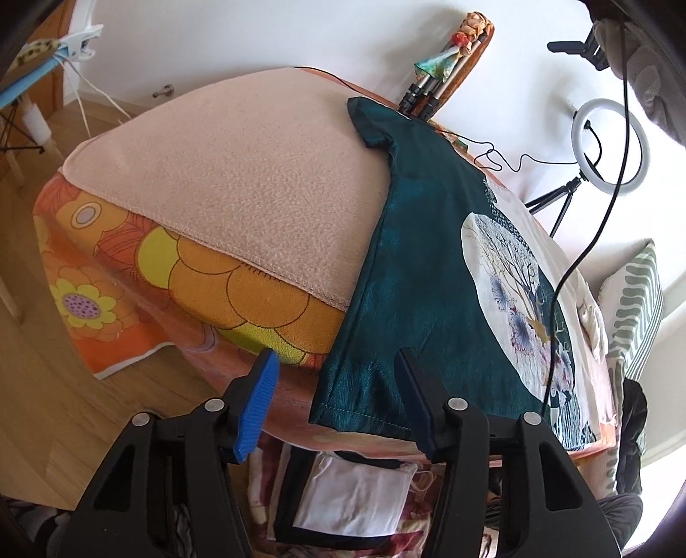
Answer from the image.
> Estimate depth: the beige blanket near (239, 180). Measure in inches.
It's 6.5 in away.
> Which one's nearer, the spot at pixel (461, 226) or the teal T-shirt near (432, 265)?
The teal T-shirt near (432, 265) is in front.
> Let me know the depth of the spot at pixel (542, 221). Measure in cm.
About 61.9 cm from the camera.
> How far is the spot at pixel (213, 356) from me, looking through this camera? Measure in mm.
About 123 mm from the camera.
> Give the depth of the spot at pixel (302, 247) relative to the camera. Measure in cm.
Roughly 15.4 cm from the viewpoint.
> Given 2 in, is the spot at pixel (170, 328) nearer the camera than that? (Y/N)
N.
